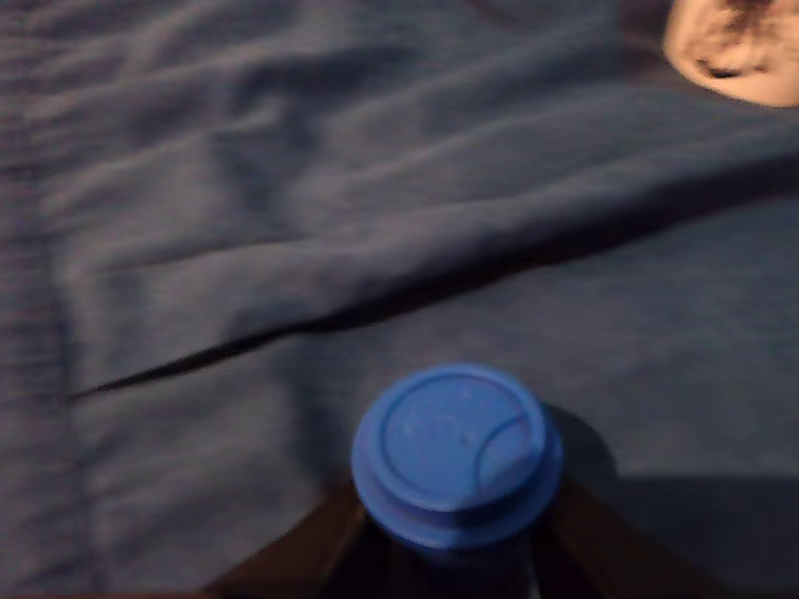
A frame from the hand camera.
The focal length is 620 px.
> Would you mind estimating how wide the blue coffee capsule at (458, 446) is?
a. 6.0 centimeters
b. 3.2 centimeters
b.
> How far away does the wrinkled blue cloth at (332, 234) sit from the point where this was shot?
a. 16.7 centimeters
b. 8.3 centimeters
a.
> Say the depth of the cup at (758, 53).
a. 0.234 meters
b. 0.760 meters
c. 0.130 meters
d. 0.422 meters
a.
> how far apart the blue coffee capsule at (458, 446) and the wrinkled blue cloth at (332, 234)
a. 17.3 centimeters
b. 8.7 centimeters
b.
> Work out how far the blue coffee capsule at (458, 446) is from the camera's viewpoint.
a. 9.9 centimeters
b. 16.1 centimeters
a.
